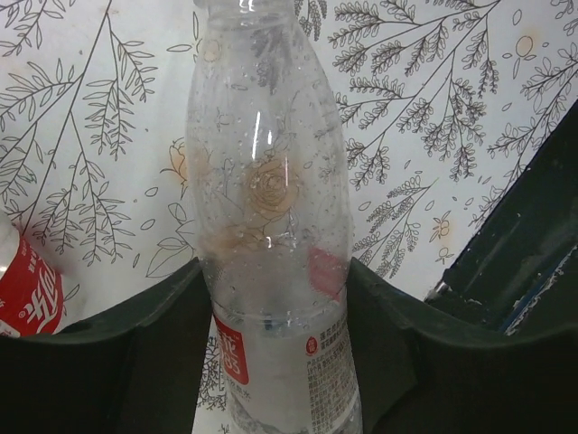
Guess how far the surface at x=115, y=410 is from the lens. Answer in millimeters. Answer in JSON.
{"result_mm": 66}

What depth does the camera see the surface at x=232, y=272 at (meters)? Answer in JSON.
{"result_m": 0.120}

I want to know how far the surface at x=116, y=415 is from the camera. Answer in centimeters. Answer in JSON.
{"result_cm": 6.8}

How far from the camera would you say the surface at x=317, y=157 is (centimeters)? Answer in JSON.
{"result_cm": 15.0}

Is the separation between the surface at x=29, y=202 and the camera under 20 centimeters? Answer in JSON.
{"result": true}

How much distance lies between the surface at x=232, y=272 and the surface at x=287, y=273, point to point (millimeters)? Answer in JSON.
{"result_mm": 19}

